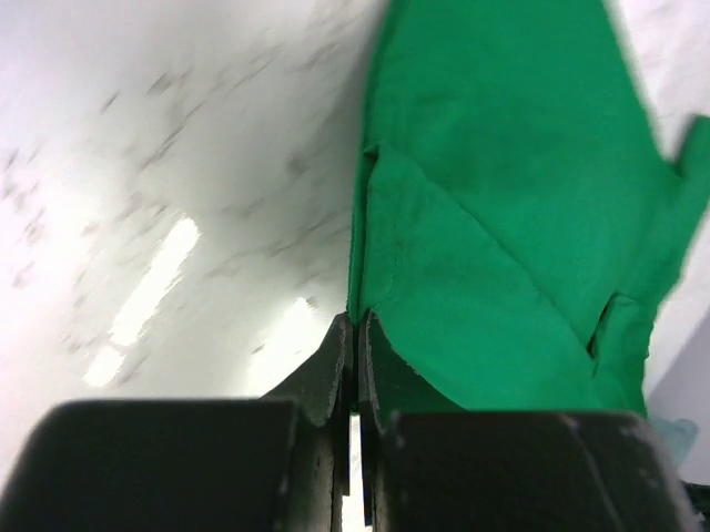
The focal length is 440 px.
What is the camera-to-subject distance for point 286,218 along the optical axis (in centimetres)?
23.6

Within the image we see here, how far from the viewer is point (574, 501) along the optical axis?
0.029 m

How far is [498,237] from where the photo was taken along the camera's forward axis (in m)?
0.321

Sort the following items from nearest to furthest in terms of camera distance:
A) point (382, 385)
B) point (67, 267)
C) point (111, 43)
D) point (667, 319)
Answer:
point (382, 385), point (111, 43), point (67, 267), point (667, 319)

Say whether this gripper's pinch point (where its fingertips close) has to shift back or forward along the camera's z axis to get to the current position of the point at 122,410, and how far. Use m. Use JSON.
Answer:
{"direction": "back", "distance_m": 0.115}

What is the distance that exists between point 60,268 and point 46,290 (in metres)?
0.012

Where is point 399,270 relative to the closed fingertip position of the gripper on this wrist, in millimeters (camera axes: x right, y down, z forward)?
(26, -17, 125)

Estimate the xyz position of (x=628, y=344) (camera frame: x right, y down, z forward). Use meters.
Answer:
(0.296, 0.084, 0.476)

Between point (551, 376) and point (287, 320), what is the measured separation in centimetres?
27.4

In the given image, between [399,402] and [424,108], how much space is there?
216 mm

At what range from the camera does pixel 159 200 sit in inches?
7.75

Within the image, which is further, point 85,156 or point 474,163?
point 474,163

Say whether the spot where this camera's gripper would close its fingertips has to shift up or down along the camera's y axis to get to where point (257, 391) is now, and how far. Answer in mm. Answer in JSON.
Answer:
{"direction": "down", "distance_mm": 59}

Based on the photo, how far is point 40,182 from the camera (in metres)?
0.170

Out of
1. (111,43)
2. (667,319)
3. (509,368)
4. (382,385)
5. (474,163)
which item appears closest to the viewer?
(382,385)

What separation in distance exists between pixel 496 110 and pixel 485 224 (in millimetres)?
77

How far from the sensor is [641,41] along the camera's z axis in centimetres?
34.4

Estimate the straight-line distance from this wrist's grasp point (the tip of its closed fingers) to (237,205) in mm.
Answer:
104

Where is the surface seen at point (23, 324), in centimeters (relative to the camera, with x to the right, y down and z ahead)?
(-14.7, 2.4, 18.7)

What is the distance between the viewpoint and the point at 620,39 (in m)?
0.324

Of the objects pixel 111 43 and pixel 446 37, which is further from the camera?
pixel 446 37

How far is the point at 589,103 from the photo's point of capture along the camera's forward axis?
1.080ft

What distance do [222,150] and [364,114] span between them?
0.078m

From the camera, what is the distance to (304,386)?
0.085 m

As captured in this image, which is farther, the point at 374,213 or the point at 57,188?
the point at 374,213

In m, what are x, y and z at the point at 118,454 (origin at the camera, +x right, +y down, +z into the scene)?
(-0.018, 0.014, 0.031)

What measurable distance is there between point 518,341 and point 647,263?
20.6 centimetres
